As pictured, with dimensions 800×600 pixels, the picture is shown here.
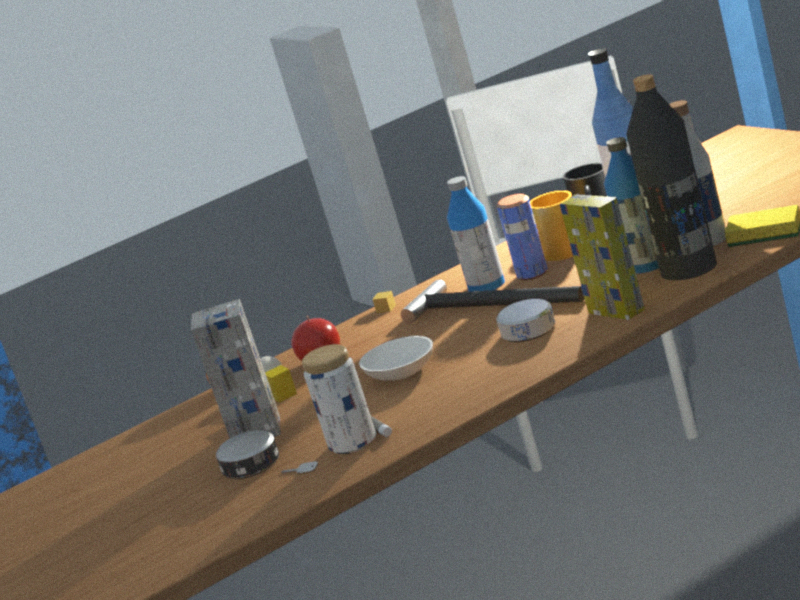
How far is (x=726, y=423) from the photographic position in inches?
155.74

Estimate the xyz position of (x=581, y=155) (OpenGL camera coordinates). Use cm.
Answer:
(44.9, 35.7, -410.3)

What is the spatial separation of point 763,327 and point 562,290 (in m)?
1.97

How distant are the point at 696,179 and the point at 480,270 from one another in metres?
0.40

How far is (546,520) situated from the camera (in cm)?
377.0

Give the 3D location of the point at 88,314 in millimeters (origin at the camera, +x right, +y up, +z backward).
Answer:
(-1160, -54, -6181)

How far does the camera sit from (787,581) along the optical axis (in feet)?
10.74

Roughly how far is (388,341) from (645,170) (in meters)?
0.47

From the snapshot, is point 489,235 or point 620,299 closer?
point 620,299

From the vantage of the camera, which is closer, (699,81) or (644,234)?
(644,234)

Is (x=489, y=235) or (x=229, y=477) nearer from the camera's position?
(x=229, y=477)

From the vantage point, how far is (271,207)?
682.2 centimetres

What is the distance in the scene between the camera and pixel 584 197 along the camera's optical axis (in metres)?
2.44

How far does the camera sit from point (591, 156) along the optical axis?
4102mm

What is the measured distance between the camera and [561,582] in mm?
3507

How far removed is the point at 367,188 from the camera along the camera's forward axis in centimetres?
515.9

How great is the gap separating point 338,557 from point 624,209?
62.83 inches
